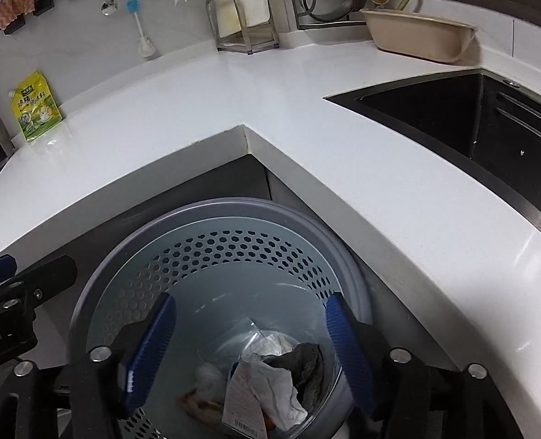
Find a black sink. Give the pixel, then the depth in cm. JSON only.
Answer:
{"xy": [478, 114], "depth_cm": 40.9}

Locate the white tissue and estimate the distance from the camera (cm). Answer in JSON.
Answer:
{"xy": [276, 387], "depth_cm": 32.2}

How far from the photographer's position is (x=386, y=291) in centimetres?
18.2

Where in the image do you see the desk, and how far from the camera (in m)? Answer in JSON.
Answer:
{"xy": [341, 73], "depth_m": 0.359}

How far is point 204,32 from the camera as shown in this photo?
26.19 inches

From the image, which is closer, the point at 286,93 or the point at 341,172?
the point at 341,172

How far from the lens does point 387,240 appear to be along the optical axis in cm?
14.0

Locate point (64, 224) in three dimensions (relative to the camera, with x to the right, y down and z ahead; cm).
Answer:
(-20.4, 0.3, 22.6)

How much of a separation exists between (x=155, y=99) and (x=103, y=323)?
1.189ft

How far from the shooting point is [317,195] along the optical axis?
0.196 meters

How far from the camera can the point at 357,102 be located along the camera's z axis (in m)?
0.280

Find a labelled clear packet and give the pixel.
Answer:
(244, 406)

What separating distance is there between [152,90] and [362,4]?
0.476 m

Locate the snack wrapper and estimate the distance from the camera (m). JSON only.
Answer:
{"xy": [203, 406], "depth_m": 0.318}

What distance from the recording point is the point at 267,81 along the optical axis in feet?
1.211

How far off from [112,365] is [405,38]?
1.891 ft

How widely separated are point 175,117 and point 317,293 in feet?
0.877

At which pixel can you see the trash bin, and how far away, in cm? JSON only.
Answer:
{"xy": [167, 251], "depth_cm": 30.4}

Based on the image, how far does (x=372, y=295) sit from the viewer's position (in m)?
0.200

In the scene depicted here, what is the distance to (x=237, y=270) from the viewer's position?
341 mm

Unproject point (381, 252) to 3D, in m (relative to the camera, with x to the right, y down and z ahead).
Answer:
(0.063, 0.018, 0.150)

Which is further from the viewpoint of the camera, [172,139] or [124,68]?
[124,68]

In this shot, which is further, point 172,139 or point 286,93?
point 286,93
